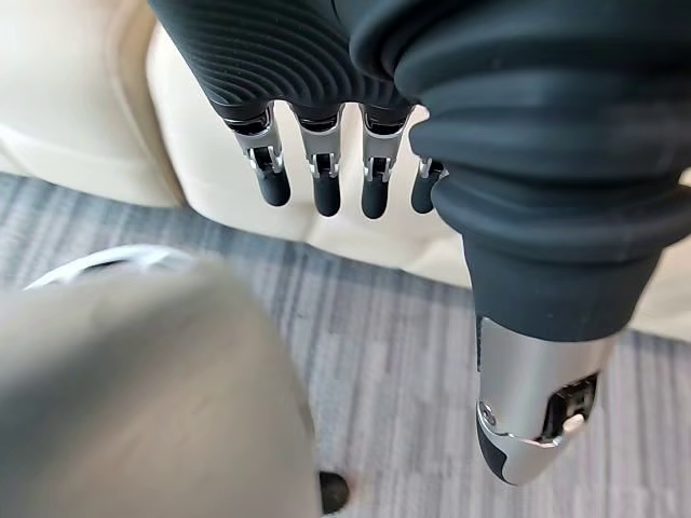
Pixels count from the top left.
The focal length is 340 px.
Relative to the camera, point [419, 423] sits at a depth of 0.695 m.
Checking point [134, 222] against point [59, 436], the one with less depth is point [59, 436].
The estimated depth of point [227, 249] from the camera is 0.650 m.
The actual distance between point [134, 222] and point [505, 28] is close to 0.705 m.
